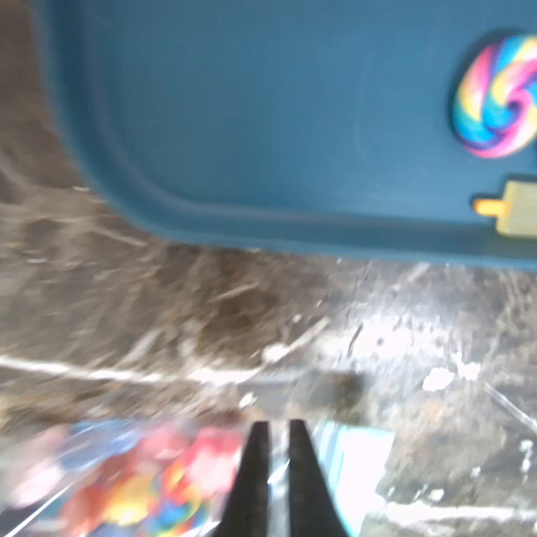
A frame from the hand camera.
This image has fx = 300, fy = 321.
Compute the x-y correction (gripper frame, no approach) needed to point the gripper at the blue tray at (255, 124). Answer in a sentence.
Aligning the claw with the blue tray at (255, 124) in the gripper's own frame takes 6mm to the left and 84mm up.

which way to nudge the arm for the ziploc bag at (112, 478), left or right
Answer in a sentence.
To line up with the ziploc bag at (112, 478), the gripper must shift left.

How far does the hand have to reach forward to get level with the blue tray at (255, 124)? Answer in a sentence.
Ignoring sideways offset, the blue tray at (255, 124) is ahead of the fingertips along the gripper's pointing direction by 31mm.

